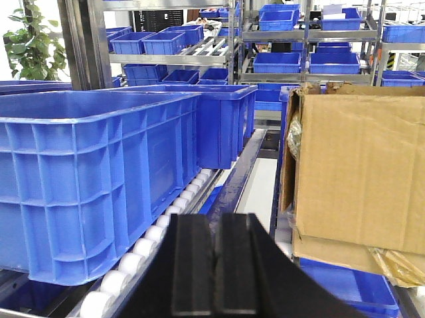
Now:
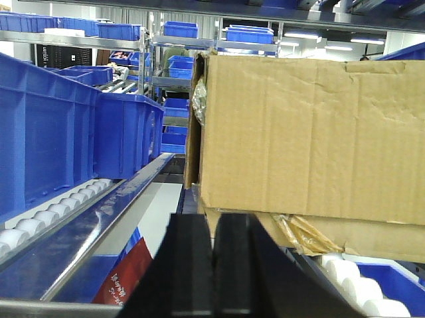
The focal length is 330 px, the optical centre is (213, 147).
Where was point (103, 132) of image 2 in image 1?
[203, 129]
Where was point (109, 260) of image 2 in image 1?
hidden
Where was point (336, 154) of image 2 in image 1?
out of view
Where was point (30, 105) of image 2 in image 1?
[149, 134]
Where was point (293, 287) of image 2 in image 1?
on the gripper
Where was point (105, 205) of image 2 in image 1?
[212, 220]
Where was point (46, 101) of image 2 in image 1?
[160, 126]
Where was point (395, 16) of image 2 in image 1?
out of view
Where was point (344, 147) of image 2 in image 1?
out of view
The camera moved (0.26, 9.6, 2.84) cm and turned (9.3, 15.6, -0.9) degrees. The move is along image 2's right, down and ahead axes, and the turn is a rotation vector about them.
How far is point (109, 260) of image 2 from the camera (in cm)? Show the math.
Same point in image 1: hidden, so can't triangulate
Estimated depth ~ 30.6 cm
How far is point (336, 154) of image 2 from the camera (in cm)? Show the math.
Same point in image 1: out of view, so can't triangulate
Estimated depth ~ 31.9 cm
